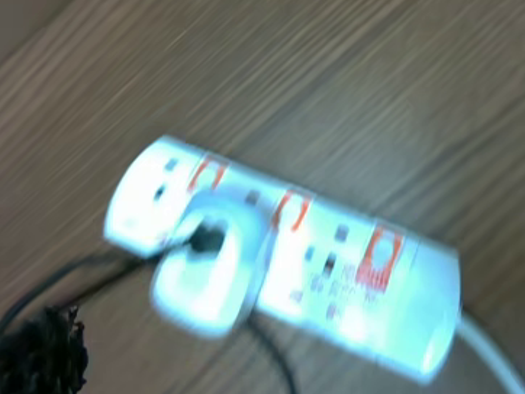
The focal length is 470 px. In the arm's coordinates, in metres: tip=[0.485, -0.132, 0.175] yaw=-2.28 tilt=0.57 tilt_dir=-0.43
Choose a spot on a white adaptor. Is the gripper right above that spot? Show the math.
White adaptor: at (319, 265)
Going straight down, the gripper lands at: (372, 272)
Offset right in the image ~ -0.028 m
Offset up in the image ~ 0.004 m
Image right, in the arm's axes = (cos(yaw), sin(yaw)) = (cos(-2.28), sin(-2.28)) = (-0.651, -0.759)
Image up, in the arm's axes = (-sin(yaw), cos(yaw)) = (0.759, -0.651)
Move = offset right * image right + offset up * image up = -0.028 * (-0.651, -0.759) + 0.004 * (0.759, -0.651) = (0.021, 0.019) m
New position = tip + move = (0.485, -0.132) + (0.021, 0.019) = (0.506, -0.113) m
Length of the move = sqrt(0.021**2 + 0.019**2) = 0.028 m
Lined up (within 0.02 m)? 0.028 >= 0.02, so no
